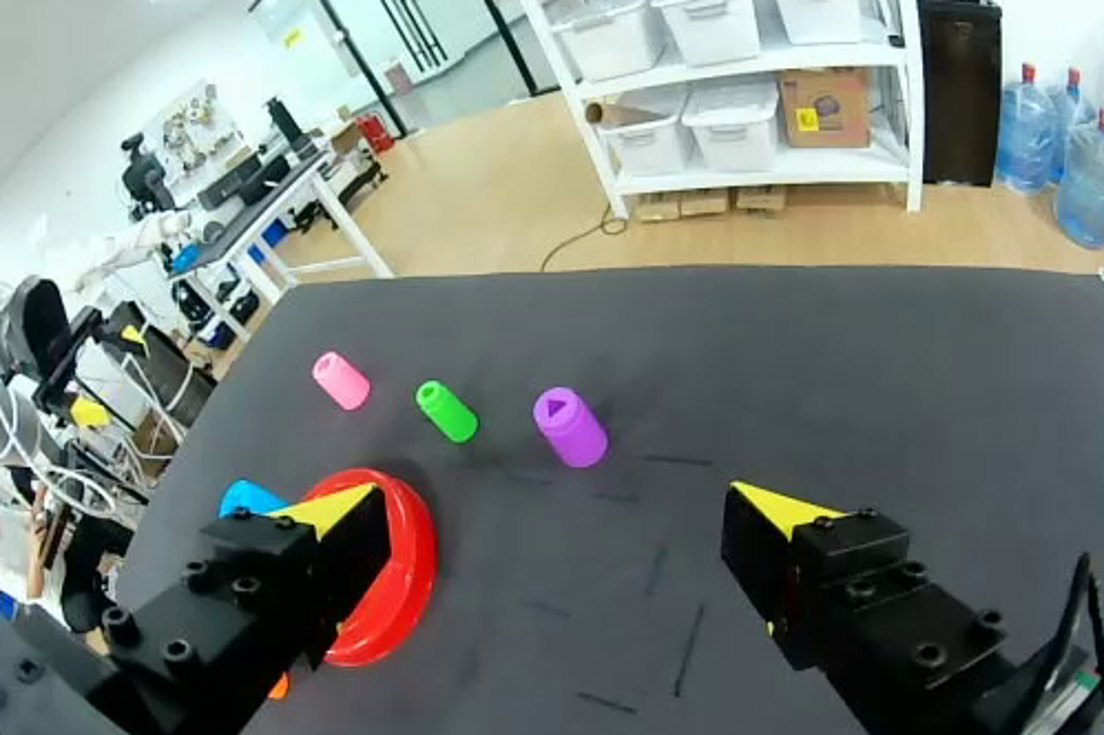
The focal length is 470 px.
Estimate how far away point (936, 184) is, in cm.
118.9
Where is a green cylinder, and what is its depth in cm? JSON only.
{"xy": [436, 399], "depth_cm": 34.5}
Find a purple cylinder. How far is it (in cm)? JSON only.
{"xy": [565, 419], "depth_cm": 28.3}
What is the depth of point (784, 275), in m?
0.35
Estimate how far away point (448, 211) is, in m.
2.44
